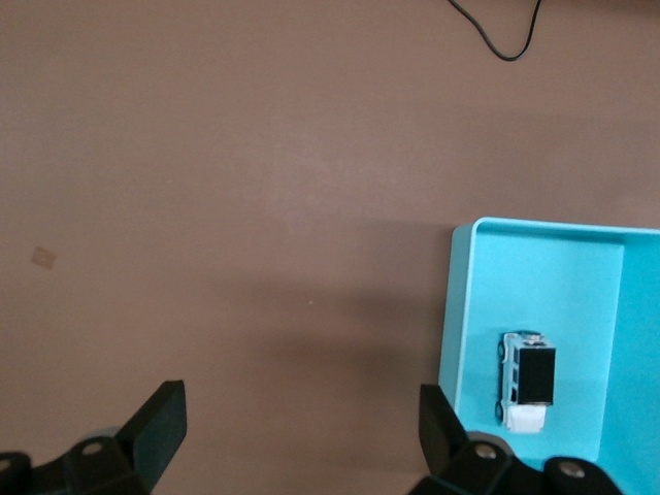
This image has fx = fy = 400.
Give the depth of the point at (64, 256) relative to the camera.
[A] 29.6 centimetres [B] 90.2 centimetres [C] 51.6 centimetres [D] 157.5 centimetres

[C]

Where along the depth axis is the bin at (460, 310), counting from the camera?
[A] 43.4 centimetres [B] 94.8 centimetres [C] 207.2 centimetres [D] 453.0 centimetres

[A]

What's the length of the vector from the bin at (460, 310) to the point at (617, 18)?
[A] 41.9 centimetres [B] 19.4 centimetres [C] 28.5 centimetres [D] 61.5 centimetres

[A]

